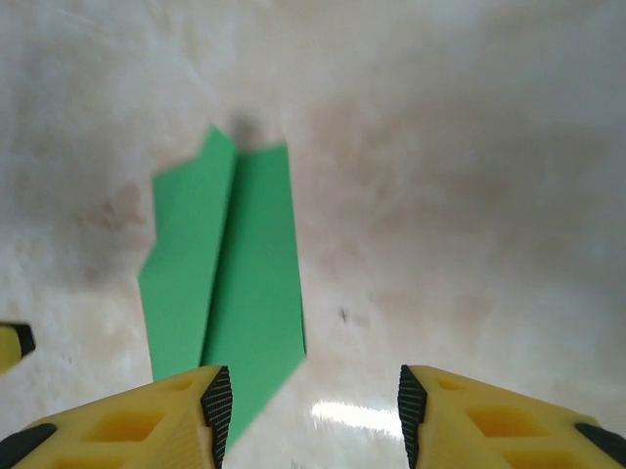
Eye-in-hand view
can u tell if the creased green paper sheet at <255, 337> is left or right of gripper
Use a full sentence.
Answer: The lateral correction needed for the creased green paper sheet at <255, 337> is to the left.
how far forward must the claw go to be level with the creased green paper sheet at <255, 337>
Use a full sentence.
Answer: In the gripper's forward direction, the gap from the tips to the creased green paper sheet at <255, 337> measures 78 mm.
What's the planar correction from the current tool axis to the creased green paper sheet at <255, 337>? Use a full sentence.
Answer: The alignment correction needed for the creased green paper sheet at <255, 337> in gripper coordinates is 28 mm left and 51 mm down.
